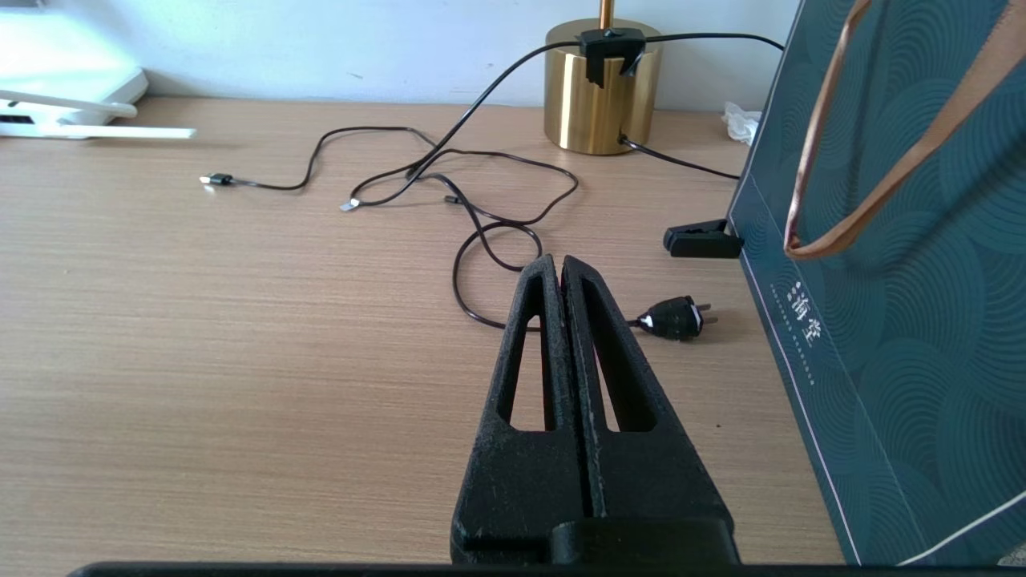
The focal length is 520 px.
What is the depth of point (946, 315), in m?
0.219
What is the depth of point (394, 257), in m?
0.449
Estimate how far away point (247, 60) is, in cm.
63.3
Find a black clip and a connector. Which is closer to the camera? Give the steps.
Black clip: pixel (614, 42), depth ≈ 48.3 cm
Connector: pixel (675, 321), depth ≈ 37.0 cm
Depths: 37.0 < 48.3
Answer: connector
